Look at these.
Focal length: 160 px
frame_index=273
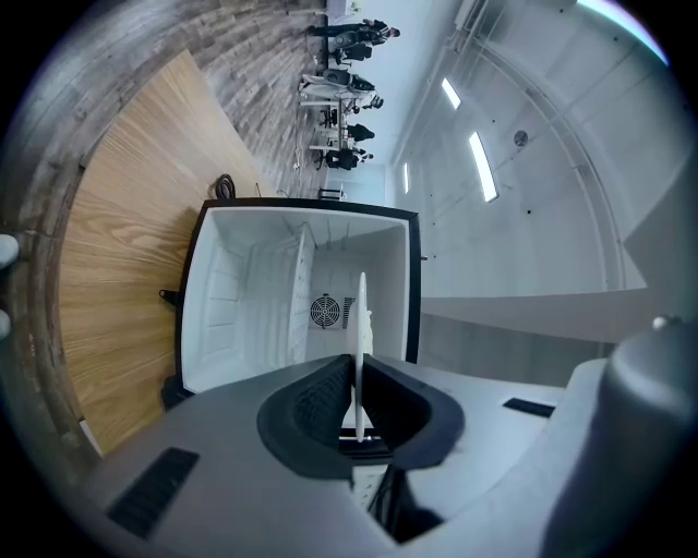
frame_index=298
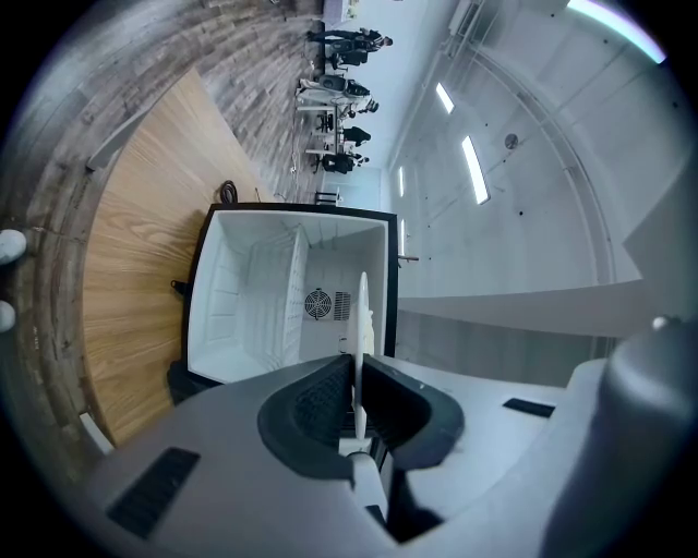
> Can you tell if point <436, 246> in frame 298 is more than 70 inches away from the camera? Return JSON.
{"result": true}
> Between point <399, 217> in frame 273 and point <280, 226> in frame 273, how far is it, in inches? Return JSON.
{"result_in": 9.5}
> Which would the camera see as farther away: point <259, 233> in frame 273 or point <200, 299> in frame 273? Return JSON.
{"result": "point <259, 233> in frame 273"}
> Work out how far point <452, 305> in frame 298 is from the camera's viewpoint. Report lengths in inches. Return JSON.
{"result_in": 53.9}
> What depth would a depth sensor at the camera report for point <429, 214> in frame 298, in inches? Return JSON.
{"result_in": 167.5}
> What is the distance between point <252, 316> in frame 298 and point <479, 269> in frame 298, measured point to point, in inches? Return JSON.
{"result_in": 131.9}
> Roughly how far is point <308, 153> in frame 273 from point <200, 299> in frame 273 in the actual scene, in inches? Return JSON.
{"result_in": 156.2}
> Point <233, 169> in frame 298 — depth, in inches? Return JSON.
{"result_in": 15.9}
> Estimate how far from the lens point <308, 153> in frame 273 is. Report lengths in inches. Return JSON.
{"result_in": 119.5}
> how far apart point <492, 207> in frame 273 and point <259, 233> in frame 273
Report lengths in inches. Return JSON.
{"result_in": 136.2}
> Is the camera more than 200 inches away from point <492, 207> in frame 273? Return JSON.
{"result": false}
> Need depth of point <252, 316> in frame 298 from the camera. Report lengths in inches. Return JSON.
{"result_in": 17.7}
